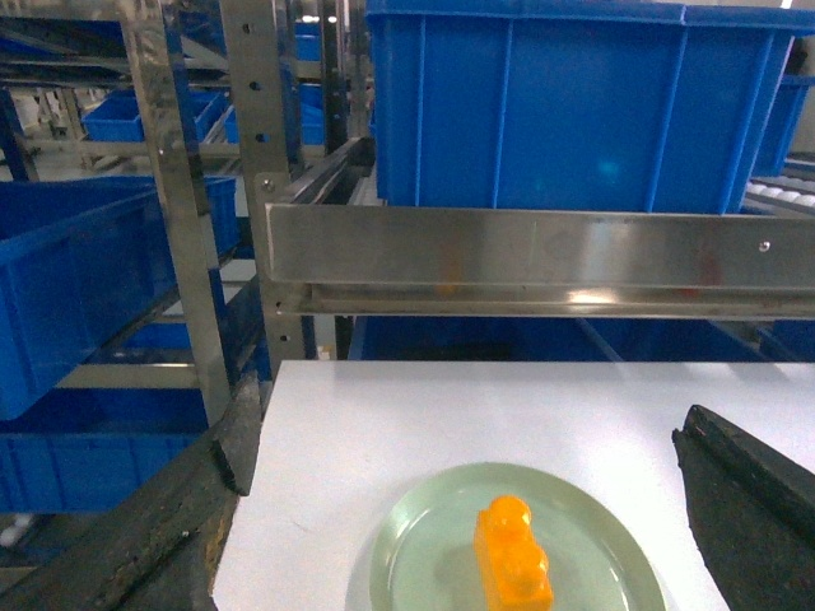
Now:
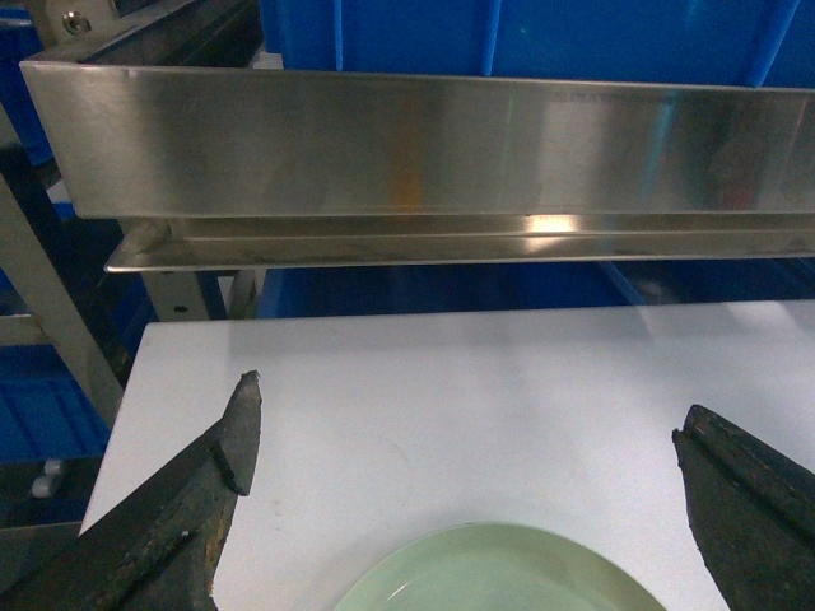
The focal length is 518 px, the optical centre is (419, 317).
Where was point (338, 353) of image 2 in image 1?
[404, 381]
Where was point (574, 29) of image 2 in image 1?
[542, 185]
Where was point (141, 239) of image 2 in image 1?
[293, 301]
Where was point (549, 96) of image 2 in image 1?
[531, 218]
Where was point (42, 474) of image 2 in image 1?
hidden
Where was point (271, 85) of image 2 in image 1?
[380, 214]
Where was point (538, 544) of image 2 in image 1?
[530, 480]
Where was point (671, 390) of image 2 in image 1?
[637, 411]
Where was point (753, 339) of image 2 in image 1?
[702, 384]
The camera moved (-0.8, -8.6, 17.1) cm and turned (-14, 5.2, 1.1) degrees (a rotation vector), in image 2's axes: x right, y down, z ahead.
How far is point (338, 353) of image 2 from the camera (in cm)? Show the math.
Same point in image 1: (404, 381)
Lens distortion: small
With the camera's turn undone = (404, 381) rotated by (14, -5.2, -1.1) degrees = (356, 254)
Parallax in y = 254 - 353 = -99 px
Pixels from centre = 254 - 317 = -63 px
Depth = (focal length * move down - pixels from centre * move ahead) / parallax = (518 * (-8.6) - (-63) * 17.1) / (-99) = (-4454.8 - (-1077.3)) / (-99) = -3377.5 / (-99) = 34.1 cm
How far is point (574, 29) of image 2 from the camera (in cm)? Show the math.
Same point in image 1: (542, 185)
Lens distortion: small
With the camera's turn undone = (542, 185) rotated by (14, -5.2, -1.1) degrees = (499, 40)
Parallax in x = 499 - 574 = -75 px
Pixels from centre = 499 - 419 = 80 px
Depth = (focal length * move right - pixels from centre * move ahead) / parallax = (518 * (-0.8) - 80 * 17.1) / (-75) = (-414.4 - 1368) / (-75) = -1782.4 / (-75) = 23.8 cm
